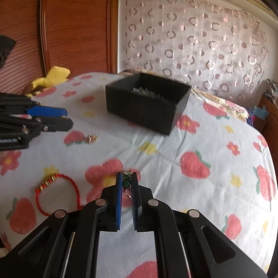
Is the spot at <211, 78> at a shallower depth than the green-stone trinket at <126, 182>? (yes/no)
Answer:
No.
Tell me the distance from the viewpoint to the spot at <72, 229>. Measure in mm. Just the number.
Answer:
58
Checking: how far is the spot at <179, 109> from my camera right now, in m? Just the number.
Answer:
0.196
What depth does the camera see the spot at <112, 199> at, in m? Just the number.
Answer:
0.081
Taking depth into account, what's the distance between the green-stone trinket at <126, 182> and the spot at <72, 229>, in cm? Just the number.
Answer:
6.6
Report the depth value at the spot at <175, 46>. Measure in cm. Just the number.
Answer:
152.5
